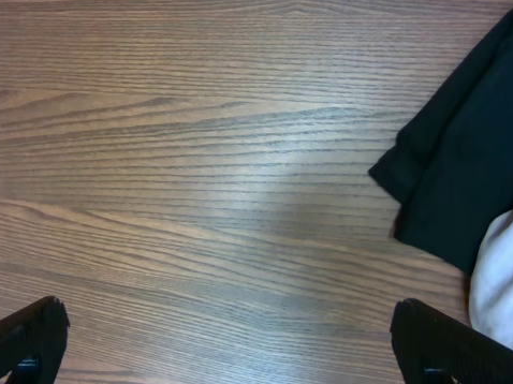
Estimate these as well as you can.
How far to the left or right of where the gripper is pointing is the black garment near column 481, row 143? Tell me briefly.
Roughly 19.1 centimeters right.
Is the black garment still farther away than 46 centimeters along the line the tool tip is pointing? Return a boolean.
false
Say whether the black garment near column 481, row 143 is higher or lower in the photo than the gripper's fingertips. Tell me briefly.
The black garment near column 481, row 143 is higher in the photo.
